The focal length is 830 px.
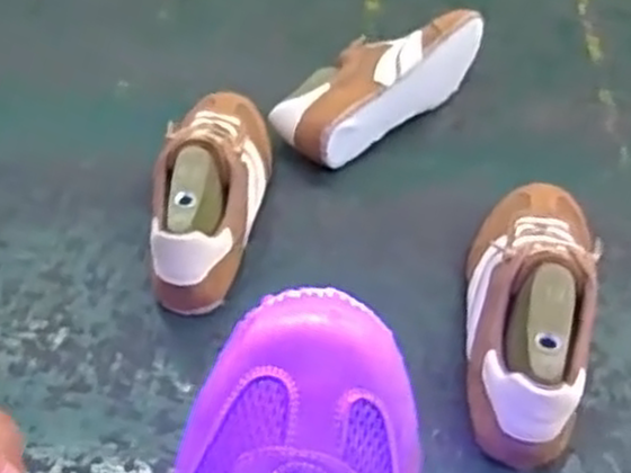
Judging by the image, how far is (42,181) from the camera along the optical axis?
786 mm

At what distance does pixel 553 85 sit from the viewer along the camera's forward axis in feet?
3.019

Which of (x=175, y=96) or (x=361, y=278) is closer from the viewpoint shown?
(x=361, y=278)

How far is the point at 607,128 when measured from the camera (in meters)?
0.857

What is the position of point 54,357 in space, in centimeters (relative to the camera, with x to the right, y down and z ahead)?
(-19.9, 9.2, 62.8)

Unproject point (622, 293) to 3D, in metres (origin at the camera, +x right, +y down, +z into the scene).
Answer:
(0.261, 0.048, 0.718)

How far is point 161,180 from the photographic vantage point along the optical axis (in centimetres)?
67.2

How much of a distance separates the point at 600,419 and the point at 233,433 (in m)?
0.409

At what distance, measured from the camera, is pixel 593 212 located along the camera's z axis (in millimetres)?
793

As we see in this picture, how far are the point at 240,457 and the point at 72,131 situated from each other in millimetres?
618

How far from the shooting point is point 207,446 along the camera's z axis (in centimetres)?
29.3

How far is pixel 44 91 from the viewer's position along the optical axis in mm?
893

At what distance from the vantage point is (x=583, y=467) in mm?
580

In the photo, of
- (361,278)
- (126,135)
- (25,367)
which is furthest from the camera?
(126,135)

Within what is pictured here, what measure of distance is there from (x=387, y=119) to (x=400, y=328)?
242mm

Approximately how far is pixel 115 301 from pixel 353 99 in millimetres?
287

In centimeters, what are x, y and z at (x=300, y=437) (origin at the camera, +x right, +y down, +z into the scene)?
(-0.5, 6.9, 28.5)

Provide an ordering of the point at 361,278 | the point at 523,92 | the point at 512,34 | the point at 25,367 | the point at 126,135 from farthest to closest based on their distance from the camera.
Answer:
the point at 512,34 > the point at 523,92 > the point at 126,135 > the point at 361,278 > the point at 25,367

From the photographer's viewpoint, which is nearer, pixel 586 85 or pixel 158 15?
pixel 586 85

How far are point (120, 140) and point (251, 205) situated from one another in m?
0.170

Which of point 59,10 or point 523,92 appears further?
point 59,10

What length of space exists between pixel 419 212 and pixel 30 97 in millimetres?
435

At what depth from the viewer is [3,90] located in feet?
2.948
